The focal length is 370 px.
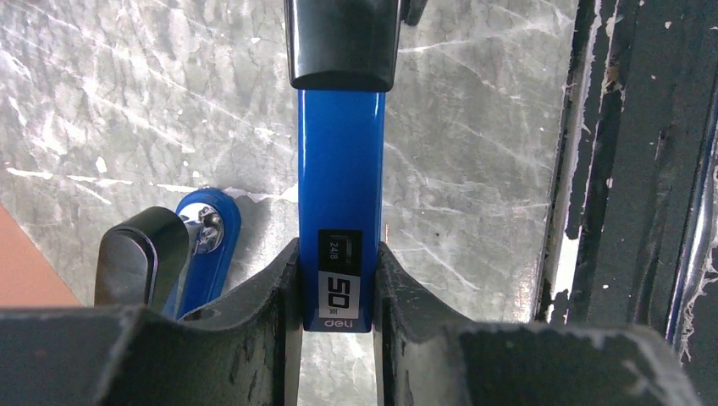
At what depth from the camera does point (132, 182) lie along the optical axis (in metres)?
0.213

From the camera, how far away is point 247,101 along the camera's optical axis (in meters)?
0.200

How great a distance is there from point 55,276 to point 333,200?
0.729 feet

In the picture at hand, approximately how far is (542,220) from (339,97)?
14.3cm

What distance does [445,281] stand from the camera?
19.9 cm

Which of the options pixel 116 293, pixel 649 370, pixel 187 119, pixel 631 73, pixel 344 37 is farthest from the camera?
pixel 187 119

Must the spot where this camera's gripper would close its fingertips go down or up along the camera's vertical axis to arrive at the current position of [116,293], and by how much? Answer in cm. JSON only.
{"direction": "down", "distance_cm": 1.9}

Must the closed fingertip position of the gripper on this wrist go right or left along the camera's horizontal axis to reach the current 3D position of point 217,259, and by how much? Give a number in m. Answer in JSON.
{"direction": "left", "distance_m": 0.073}

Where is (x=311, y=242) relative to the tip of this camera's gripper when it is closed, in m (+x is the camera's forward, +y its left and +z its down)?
(-0.039, 0.008, -0.006)

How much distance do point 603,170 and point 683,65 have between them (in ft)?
0.196

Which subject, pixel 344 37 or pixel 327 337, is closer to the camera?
pixel 344 37

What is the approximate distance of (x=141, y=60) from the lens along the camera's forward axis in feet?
0.671

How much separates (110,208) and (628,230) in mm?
289

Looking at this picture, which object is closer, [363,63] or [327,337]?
[363,63]

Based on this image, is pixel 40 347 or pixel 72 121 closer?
pixel 40 347

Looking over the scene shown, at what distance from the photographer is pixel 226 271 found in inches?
8.33

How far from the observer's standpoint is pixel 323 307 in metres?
0.118

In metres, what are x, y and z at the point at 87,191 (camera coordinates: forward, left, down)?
(0.218, 0.163, -0.008)

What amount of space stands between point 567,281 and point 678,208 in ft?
0.208

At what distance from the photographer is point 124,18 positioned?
0.666 feet

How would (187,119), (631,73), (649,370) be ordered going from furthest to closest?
(187,119) → (631,73) → (649,370)

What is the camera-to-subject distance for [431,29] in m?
0.185

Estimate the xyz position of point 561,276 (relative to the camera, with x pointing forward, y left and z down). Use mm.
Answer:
(192, -108, 37)

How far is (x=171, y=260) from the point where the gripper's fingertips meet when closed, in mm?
76

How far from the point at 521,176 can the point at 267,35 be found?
15.4 centimetres

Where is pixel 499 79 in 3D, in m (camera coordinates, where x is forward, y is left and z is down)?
(0.184, -0.071, -0.064)

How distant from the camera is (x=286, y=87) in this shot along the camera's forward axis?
0.197 metres
